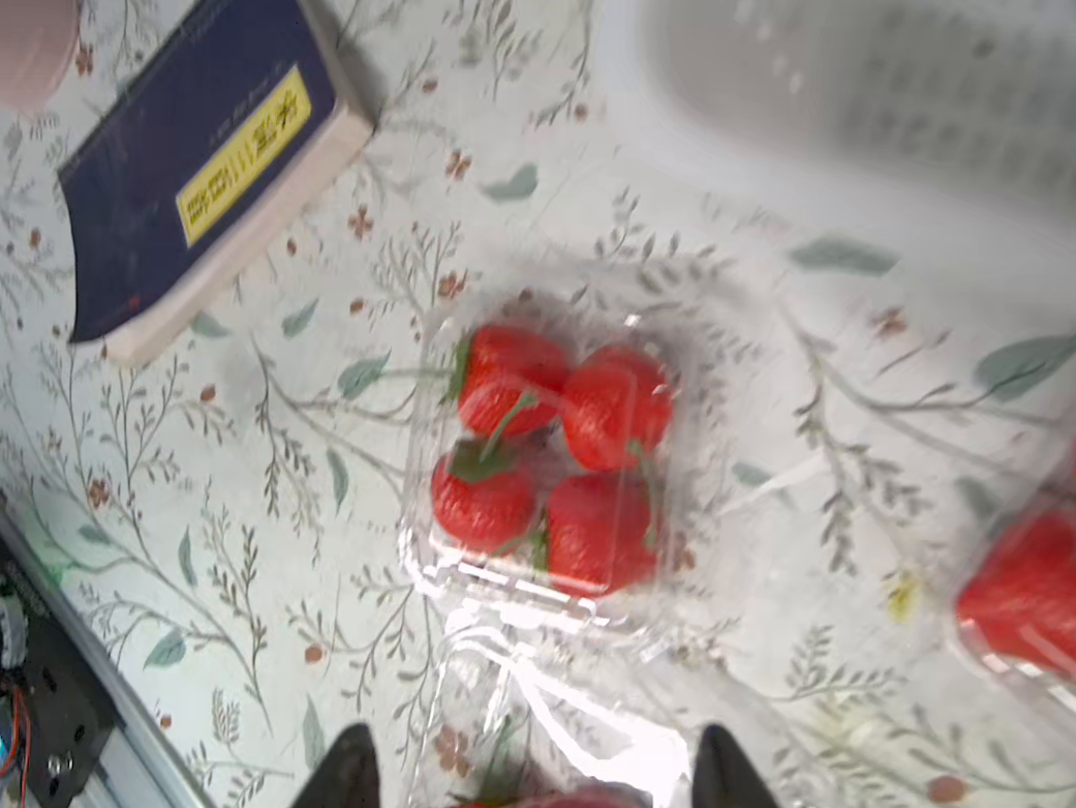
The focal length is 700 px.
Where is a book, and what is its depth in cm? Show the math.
Location: (233, 130)
Edge pixels: (71, 324), (318, 27)
Apparent size = √((318 − 71)² + (324 − 27)²) = 386 px
Actual size ≈ 18.8 cm
Distance = focal length × actual size ÷ apparent size = 700 × 18.8 ÷ 386 = 34.1 cm
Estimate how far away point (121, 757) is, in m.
0.36
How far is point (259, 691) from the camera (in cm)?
32.6
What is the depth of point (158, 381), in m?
0.37
